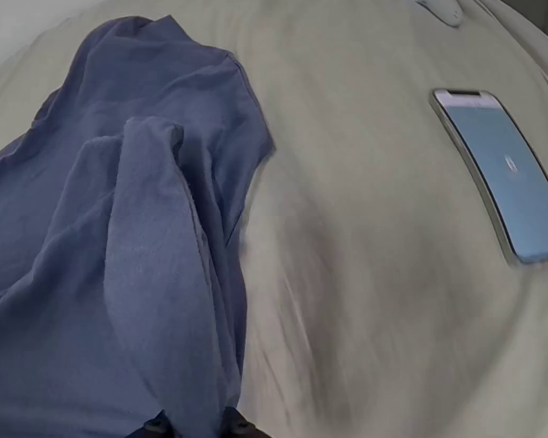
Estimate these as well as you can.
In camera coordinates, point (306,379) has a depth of 12.6 centimeters.
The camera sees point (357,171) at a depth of 18.3 centimeters.
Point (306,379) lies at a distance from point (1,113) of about 55.9 centimeters.
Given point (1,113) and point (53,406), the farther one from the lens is point (1,113).
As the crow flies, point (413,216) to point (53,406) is 23.8 centimeters.
